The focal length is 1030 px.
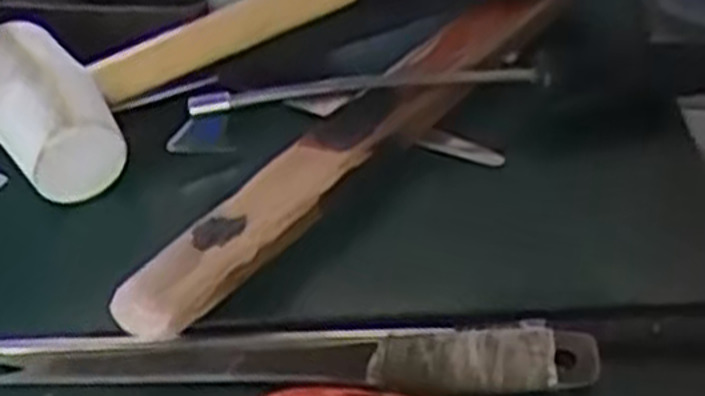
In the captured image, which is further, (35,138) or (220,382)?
(35,138)

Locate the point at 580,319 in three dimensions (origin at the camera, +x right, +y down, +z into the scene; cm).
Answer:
(8.3, 4.4, 37.6)

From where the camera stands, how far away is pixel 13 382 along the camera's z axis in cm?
37.3

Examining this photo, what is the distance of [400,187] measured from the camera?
0.48 metres

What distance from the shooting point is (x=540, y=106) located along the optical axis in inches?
17.67

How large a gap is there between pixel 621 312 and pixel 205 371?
15.2 cm

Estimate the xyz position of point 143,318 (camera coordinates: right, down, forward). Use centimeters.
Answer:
(-7.2, 4.1, 35.5)

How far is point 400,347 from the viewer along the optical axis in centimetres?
36.4

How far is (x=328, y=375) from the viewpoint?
0.36 metres

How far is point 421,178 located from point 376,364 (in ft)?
0.42

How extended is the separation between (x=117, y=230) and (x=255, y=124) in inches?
2.97

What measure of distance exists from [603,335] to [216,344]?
0.14 m

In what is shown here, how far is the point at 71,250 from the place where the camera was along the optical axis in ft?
1.45

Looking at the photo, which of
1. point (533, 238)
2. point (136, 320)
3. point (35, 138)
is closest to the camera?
point (136, 320)

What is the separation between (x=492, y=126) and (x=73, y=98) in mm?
177

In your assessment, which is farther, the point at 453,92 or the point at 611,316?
the point at 453,92

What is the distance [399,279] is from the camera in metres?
0.55

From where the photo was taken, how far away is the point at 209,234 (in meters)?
0.39

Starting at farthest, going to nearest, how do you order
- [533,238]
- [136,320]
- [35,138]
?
[533,238]
[35,138]
[136,320]

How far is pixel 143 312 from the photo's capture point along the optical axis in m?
0.35

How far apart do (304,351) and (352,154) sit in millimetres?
86

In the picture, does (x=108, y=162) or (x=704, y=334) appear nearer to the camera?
(x=704, y=334)

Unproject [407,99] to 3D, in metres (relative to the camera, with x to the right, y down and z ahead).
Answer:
(0.024, -0.043, 0.450)
